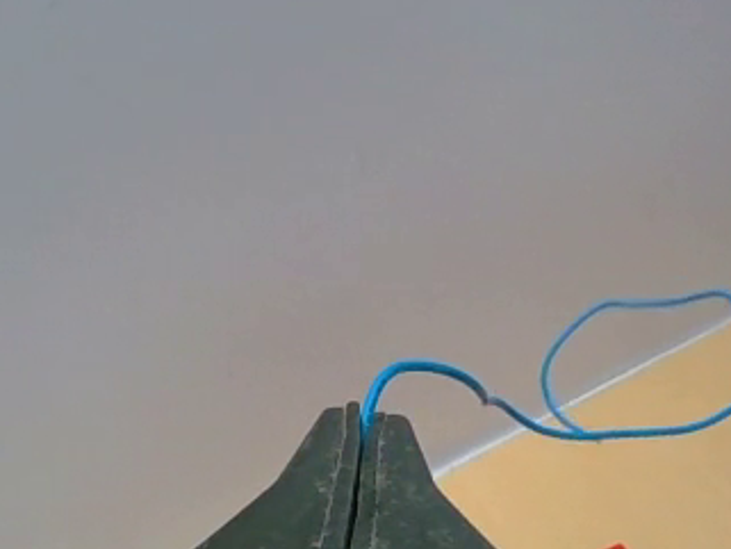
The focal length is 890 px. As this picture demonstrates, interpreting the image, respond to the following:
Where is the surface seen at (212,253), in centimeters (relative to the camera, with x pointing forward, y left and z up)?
(62.7, 10.6, 1.4)

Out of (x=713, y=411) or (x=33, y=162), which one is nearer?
(x=33, y=162)

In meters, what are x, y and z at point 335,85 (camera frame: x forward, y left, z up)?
(0.603, 0.019, 0.125)

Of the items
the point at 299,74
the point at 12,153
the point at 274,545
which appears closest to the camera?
the point at 274,545

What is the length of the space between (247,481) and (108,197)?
0.288 metres

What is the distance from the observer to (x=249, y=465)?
2.422 feet

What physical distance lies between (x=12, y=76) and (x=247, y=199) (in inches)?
6.56

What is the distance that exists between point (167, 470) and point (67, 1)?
36.4 cm

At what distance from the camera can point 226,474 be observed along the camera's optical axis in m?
0.732

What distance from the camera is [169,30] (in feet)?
1.773

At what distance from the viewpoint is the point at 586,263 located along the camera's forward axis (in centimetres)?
78.4

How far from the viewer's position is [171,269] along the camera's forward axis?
0.619m

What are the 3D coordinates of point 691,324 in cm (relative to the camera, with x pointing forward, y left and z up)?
(88.7, -33.0, -5.1)

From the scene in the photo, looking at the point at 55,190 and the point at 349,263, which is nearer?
the point at 55,190

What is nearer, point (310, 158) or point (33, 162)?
point (33, 162)

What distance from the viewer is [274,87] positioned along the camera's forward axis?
0.586m

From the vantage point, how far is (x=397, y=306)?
719 millimetres

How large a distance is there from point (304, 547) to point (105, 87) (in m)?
0.497

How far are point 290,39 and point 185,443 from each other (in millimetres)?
320

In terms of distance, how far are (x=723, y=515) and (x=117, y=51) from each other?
0.580m

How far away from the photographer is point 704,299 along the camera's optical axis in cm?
87.6

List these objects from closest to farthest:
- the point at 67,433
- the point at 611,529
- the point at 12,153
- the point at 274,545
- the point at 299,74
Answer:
1. the point at 274,545
2. the point at 12,153
3. the point at 299,74
4. the point at 67,433
5. the point at 611,529

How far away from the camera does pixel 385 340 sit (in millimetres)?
733
